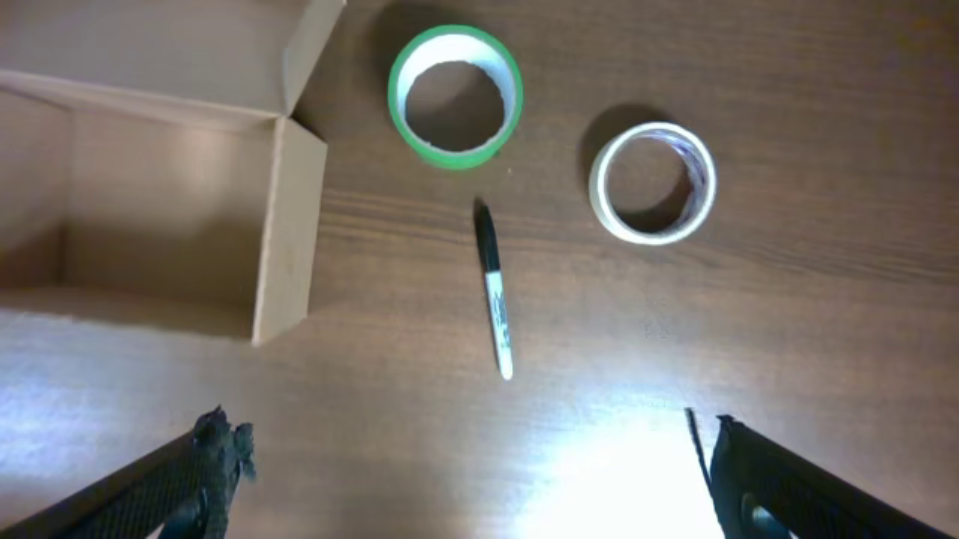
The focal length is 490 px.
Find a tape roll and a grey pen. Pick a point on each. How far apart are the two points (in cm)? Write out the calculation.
Tape roll: pixel (447, 44), depth ≈ 33.4 cm
Grey pen: pixel (481, 211), depth ≈ 37.4 cm
Difference across the image ≈ 11.4 cm
Depth difference = 37.4 - 33.4 = 4.0 cm
Distance = sqrt(difference across the image^2 + depth difference^2) = sqrt(11.4^2 + 4.0^2) = 12.1 cm
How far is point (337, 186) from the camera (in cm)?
37.2
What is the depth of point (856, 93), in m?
0.387
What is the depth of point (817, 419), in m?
0.414
